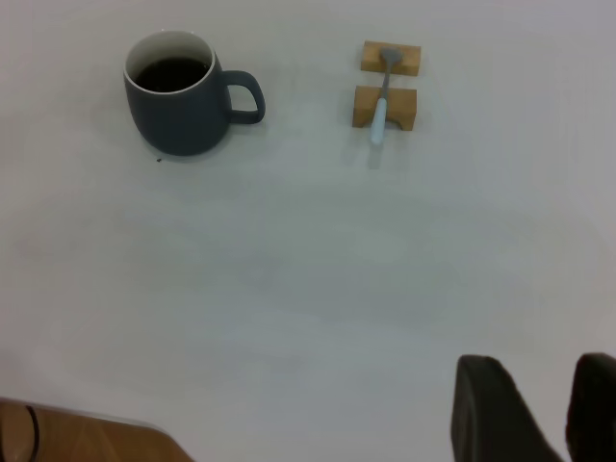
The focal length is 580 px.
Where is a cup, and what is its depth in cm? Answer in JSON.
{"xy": [183, 122], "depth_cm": 52.8}
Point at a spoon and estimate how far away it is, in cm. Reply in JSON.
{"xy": [392, 55], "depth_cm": 61.1}
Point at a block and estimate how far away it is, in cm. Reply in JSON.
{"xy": [372, 63], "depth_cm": 61.2}
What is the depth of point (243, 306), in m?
0.487
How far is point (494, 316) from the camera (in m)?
0.483
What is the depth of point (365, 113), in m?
0.564
